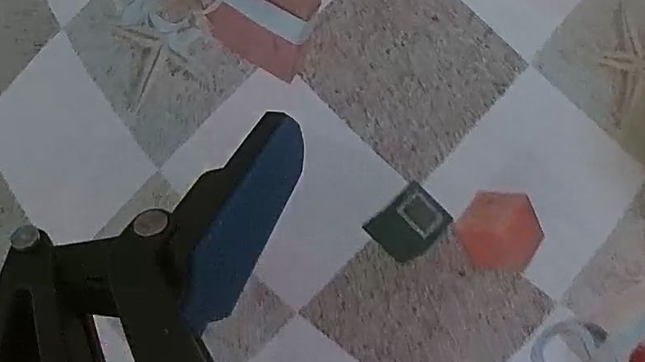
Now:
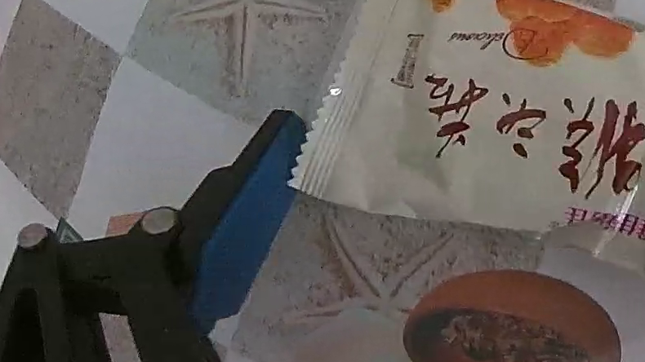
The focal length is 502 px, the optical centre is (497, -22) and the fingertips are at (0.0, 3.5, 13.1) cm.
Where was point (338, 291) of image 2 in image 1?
[644, 267]
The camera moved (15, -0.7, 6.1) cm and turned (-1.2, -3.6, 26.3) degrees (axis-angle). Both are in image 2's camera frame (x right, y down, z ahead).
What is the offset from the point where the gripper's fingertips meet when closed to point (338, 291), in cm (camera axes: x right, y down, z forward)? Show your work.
In image 1: (644, 267)
Lens distortion: too large to triangulate
Depth ≈ 10.1 cm
Right of the camera ≈ -3.9 cm
Down from the camera ≈ 7.7 cm
From the fingertips = (right, down, depth) − fingertips = (-3.9, 7.7, 10.1) − (0.0, 3.5, 13.1) = (-3.9, 4.2, -3.0) cm
Is that point where the fingertips would close? no
